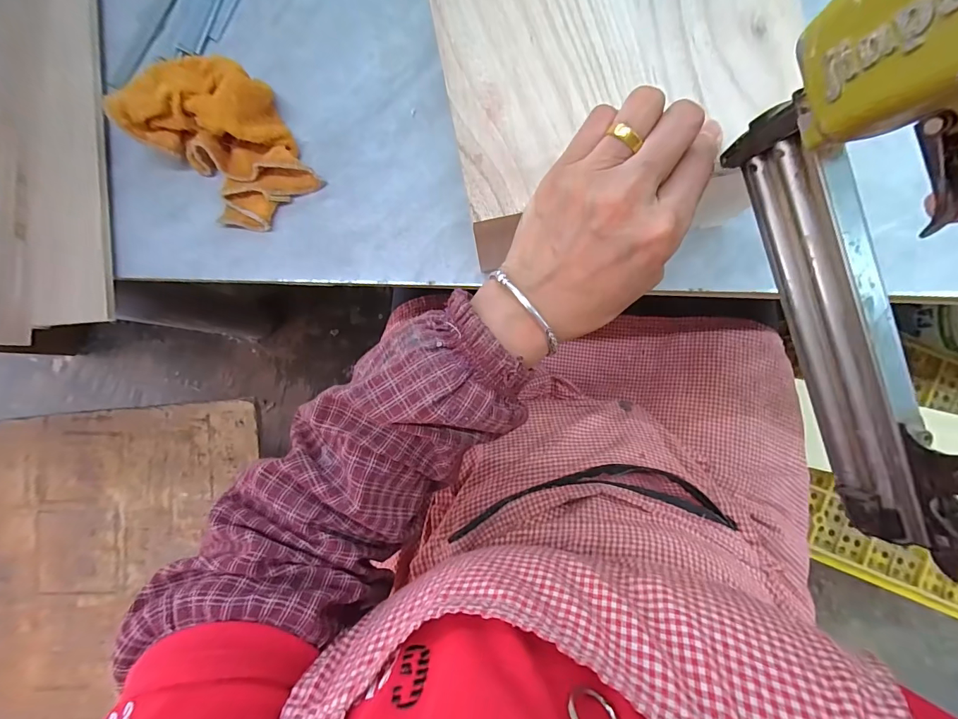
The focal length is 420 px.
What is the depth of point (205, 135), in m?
0.303
